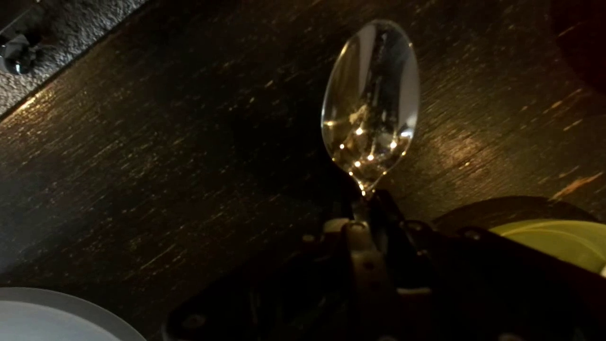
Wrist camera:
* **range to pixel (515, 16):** 170mm.
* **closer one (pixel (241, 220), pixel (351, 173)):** Pixel (351, 173).
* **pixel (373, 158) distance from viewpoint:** 159mm.
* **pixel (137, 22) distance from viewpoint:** 161mm.
